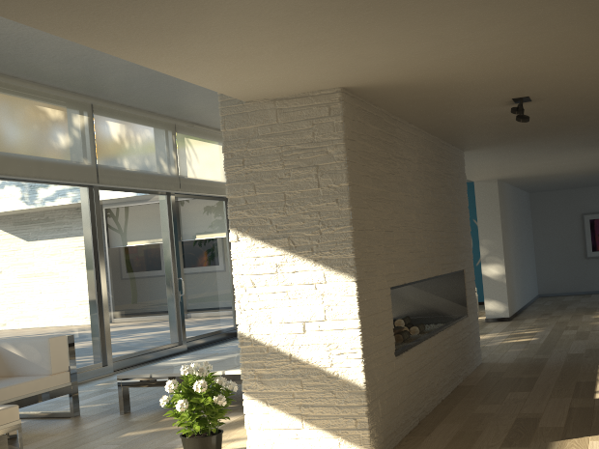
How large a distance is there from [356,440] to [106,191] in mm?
6211

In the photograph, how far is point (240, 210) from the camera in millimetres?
4597

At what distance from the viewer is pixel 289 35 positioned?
3312 mm

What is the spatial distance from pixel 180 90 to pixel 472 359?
440cm

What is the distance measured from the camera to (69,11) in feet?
9.16

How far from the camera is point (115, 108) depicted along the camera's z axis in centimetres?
989

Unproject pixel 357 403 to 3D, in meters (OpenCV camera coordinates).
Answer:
(0.30, 0.91, 4.36)

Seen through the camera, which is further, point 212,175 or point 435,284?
point 212,175

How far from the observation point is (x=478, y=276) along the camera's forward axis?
49.8 feet

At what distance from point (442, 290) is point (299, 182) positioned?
10.9ft

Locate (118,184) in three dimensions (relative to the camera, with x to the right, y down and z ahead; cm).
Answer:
(-206, -45, 980)

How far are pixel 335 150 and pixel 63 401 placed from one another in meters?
4.43

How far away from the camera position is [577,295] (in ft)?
50.6

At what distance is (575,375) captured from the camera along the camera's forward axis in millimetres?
6675

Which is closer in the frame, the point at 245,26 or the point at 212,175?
the point at 245,26

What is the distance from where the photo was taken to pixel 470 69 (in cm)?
422

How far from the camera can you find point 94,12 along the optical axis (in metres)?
2.82

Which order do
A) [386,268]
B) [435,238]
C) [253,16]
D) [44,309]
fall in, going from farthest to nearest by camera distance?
[44,309]
[435,238]
[386,268]
[253,16]

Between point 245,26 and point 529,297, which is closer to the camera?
point 245,26

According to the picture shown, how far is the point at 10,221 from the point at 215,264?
185 inches

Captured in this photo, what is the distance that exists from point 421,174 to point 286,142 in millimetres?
1816

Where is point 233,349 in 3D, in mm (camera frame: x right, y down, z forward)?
(-855, 1612, 11053)

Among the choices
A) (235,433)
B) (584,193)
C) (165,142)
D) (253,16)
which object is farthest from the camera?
(584,193)
